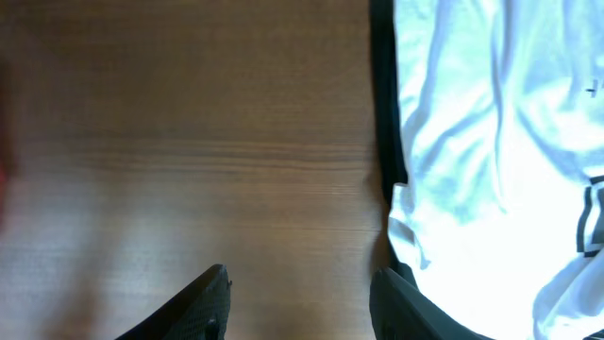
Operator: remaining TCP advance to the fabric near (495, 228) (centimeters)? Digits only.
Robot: 16.1
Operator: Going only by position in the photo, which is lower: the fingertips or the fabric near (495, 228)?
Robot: the fingertips
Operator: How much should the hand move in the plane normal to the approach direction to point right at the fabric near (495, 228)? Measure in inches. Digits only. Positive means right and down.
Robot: +7.1, +3.7
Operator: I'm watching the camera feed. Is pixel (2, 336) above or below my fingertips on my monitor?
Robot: below
